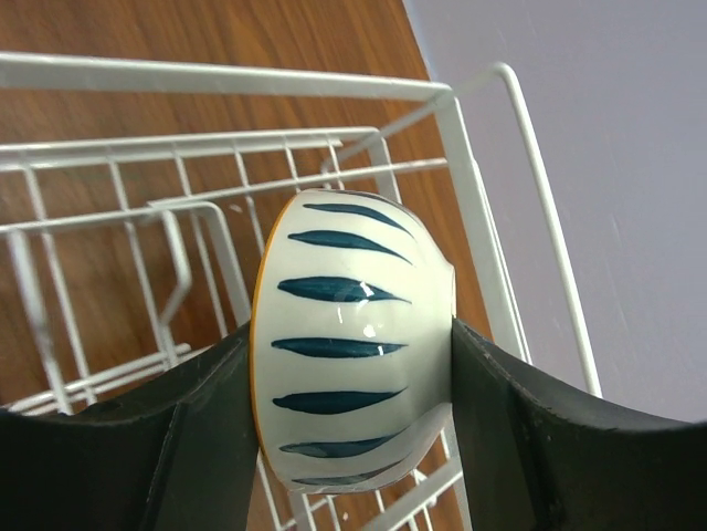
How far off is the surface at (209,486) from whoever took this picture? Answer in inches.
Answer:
roughly 3.2 in
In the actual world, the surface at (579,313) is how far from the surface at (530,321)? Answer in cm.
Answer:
roughly 22.2 cm
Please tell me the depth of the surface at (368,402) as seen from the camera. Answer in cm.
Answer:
roughly 11.6 cm
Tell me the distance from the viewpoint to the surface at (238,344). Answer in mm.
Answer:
roughly 112 mm
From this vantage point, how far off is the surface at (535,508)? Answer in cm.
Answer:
roughly 6.9 cm
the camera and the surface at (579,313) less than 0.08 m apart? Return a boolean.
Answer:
false
